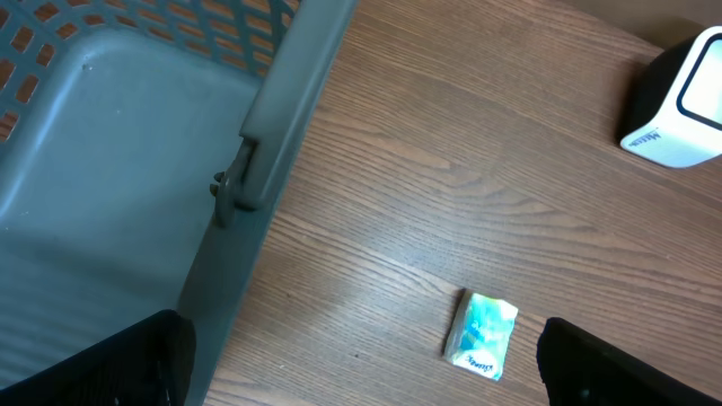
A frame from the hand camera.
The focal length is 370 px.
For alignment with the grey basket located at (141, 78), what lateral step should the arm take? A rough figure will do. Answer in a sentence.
With respect to the gripper tips, the lateral displacement of the grey basket is 23 centimetres to the left.
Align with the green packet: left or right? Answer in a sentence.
For alignment with the green packet, the direction of travel is right.
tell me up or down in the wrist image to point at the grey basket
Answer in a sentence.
Seen from the hand camera, aiming at the grey basket calls for a shift up.
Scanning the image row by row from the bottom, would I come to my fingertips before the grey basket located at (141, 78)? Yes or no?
Yes.
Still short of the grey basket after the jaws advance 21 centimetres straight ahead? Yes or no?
Yes
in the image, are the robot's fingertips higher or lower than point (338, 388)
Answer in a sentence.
The robot's fingertips are higher in the image.
